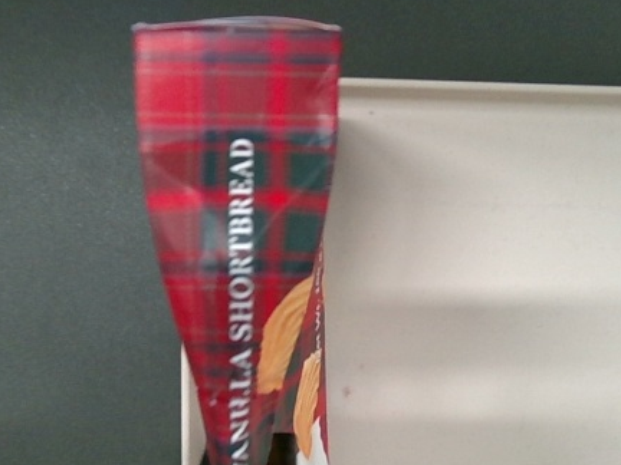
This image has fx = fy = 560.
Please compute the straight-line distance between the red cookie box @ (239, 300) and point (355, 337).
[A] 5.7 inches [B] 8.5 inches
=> A
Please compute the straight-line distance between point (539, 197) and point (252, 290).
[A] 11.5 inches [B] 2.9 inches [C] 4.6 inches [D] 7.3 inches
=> D
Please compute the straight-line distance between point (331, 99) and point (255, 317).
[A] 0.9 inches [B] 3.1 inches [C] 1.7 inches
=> C
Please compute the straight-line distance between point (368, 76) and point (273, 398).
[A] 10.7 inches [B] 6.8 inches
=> B
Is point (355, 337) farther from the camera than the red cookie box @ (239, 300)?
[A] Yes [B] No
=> A
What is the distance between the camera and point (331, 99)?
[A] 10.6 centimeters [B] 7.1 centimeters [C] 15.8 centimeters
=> A
